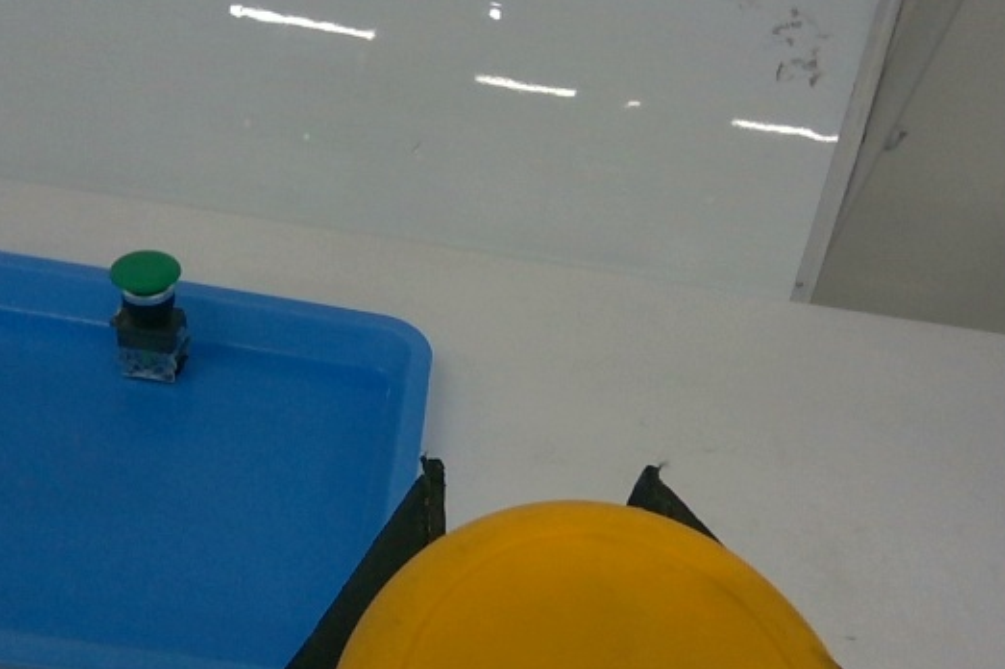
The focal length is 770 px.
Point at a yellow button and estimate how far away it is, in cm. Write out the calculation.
Location: (594, 646)
Edges: (352, 637), (817, 637)
Apparent span = 817 − 352 = 465 px
Real span ≈ 4.0 cm
Distance = focal length × real span / apparent span = 770 × 4.0 / 465 = 6.6 cm
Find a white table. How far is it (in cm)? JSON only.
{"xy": [700, 408], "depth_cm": 54.7}
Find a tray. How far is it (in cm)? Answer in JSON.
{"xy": [318, 487], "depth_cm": 42.8}
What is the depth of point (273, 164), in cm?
64.3
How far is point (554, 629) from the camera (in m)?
0.065
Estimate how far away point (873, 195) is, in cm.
81.9
